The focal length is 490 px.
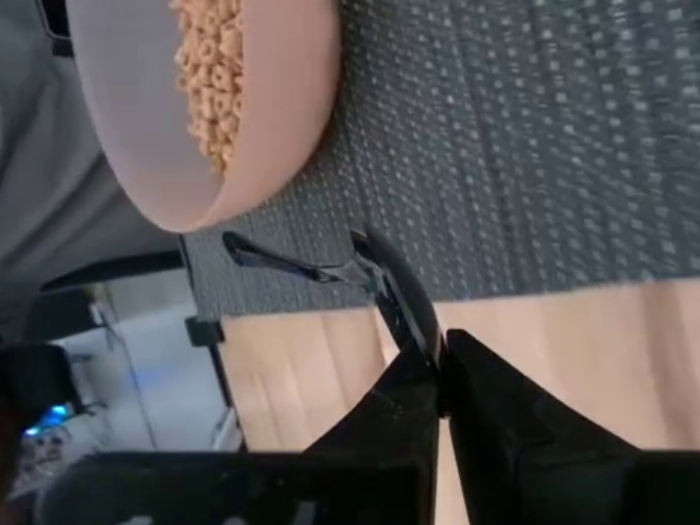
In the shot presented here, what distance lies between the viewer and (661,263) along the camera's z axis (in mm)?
140

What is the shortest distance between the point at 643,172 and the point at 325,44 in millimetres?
124

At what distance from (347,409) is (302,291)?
0.074 metres

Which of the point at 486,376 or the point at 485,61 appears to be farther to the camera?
the point at 485,61

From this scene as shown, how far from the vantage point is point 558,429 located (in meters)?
0.060

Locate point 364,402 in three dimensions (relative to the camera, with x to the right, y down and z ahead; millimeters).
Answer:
(2, 20, 71)

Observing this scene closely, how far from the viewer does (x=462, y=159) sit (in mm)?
186

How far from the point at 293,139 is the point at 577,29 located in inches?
4.35

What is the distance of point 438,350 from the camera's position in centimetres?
9.2

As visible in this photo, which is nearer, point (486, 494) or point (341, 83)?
point (486, 494)

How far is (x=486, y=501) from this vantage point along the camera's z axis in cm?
7.3

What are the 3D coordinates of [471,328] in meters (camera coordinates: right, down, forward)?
(0.052, 0.028, 0.202)

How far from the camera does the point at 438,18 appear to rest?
0.591ft

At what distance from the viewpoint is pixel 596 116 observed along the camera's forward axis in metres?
0.145

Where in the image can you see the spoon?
(316, 272)

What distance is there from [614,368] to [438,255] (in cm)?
8.1

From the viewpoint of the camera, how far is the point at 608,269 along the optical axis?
153mm

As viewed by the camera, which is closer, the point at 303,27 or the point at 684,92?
the point at 684,92
